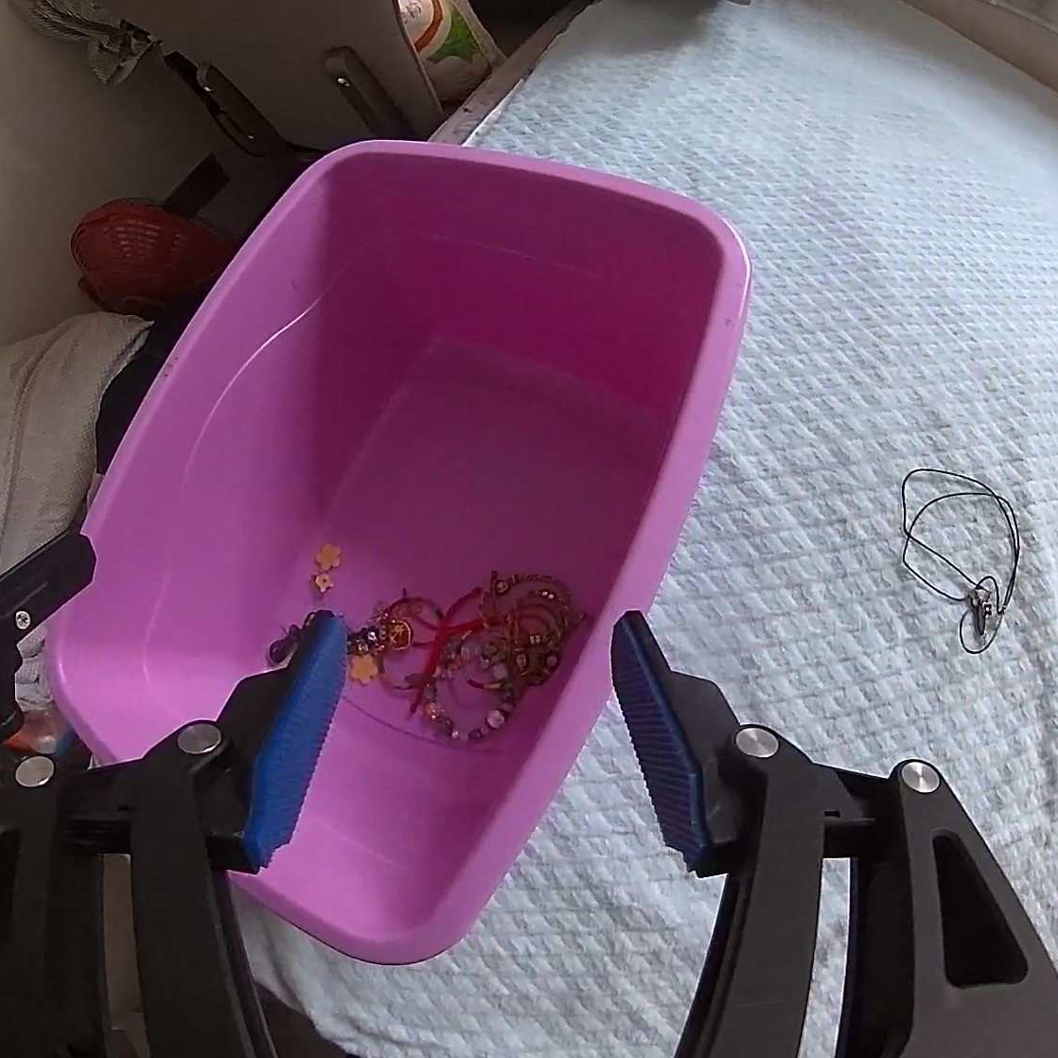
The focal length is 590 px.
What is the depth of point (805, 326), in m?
0.389
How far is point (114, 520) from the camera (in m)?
0.256
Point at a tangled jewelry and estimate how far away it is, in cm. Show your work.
Position in the image: (485, 653)
Endpoints: (401, 597), (537, 686)
Apparent size = sqrt((537 - 401)**2 + (686 - 597)**2) = 163 px
Actual size ~ 11.0 cm
Depth = focal length * actual size / apparent size = 590 * 11.0 / 163 = 39.8 cm
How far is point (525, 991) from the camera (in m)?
0.291
